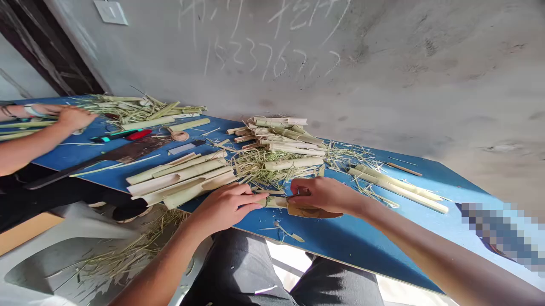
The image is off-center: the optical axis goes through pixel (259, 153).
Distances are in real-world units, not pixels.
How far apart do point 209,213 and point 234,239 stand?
0.306 metres

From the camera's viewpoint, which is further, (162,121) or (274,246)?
(162,121)

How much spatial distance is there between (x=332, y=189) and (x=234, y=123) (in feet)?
2.115

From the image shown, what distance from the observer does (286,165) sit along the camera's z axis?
0.419 metres

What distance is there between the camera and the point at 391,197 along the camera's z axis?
1.288ft

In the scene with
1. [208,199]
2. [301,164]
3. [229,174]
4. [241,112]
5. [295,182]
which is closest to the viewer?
[208,199]

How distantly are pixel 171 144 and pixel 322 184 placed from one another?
0.503 metres

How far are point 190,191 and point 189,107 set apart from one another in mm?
661

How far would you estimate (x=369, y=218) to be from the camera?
211mm

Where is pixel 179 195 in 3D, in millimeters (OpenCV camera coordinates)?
(-163, 112, 273)

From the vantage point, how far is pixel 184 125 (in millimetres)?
581

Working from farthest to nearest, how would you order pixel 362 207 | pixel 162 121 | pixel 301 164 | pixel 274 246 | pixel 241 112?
pixel 241 112
pixel 162 121
pixel 274 246
pixel 301 164
pixel 362 207

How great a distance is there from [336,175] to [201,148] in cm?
48.0

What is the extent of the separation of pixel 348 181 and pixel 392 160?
1.109 ft

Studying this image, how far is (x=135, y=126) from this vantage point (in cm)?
53.9

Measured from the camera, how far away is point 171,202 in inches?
10.37

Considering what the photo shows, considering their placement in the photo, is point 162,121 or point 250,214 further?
point 162,121

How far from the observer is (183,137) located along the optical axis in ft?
1.635

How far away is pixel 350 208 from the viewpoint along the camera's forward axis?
0.729ft

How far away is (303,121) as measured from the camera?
632 millimetres

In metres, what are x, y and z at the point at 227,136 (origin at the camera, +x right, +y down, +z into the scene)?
(-0.140, -0.098, 0.581)

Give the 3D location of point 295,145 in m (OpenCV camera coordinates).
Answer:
(0.132, -0.043, 0.509)

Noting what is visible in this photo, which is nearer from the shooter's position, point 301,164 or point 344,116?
point 301,164
